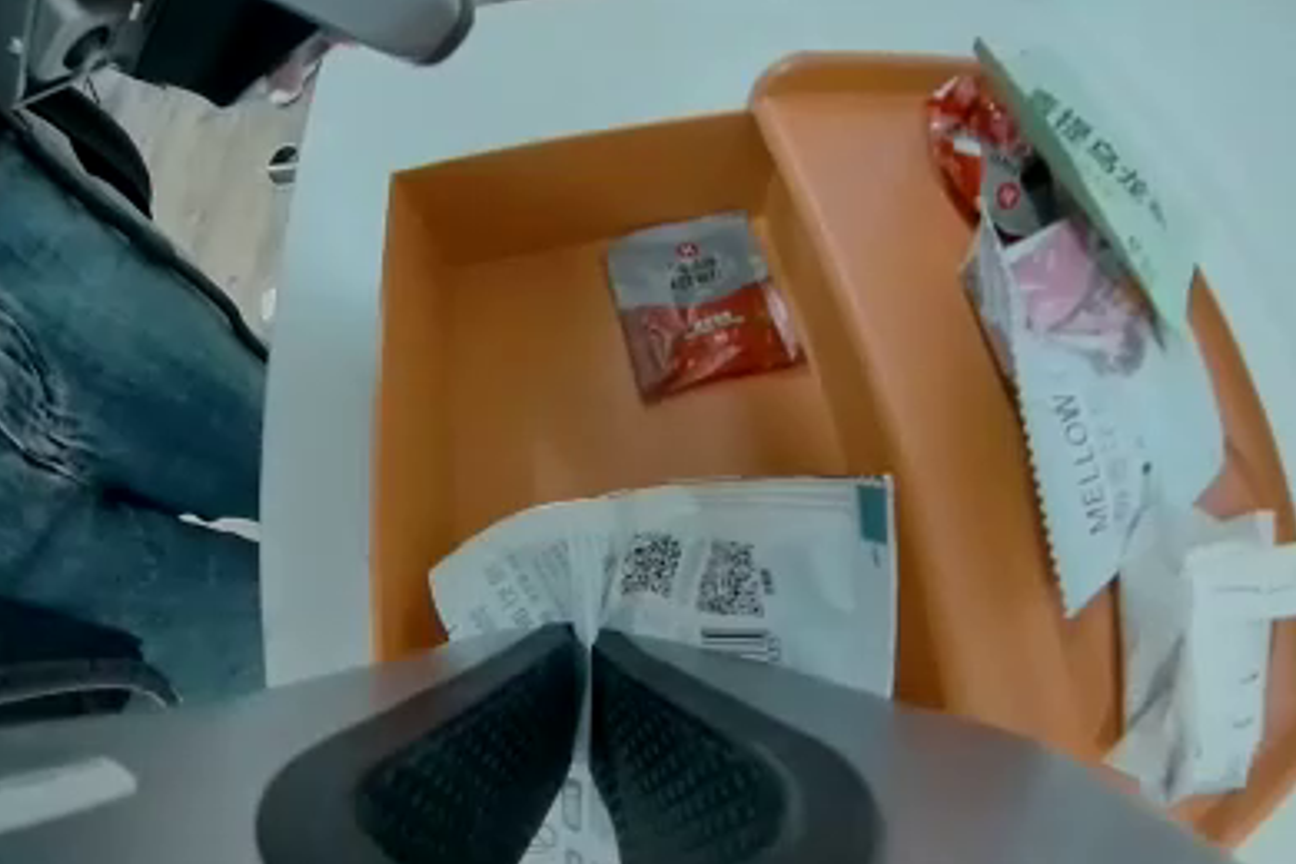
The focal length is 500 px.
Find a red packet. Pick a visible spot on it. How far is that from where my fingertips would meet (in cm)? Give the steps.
Where the fingertips would meet: at (566, 619), depth: about 10.7 cm
Red packet: at (699, 304), depth: about 18.2 cm
Forward = object depth - fingertip depth = 18.2 - 10.7 = 7.5 cm
Right of the fingertips: about 4.5 cm
Down from the fingertips: about -8.3 cm
Straight-line distance = sqrt(forward^2 + right^2 + down^2) = sqrt(7.5^2 + 4.5^2 + (-8.3)^2) = 12.1 cm
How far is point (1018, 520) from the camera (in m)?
0.090
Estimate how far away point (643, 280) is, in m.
0.188
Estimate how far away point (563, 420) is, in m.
0.173
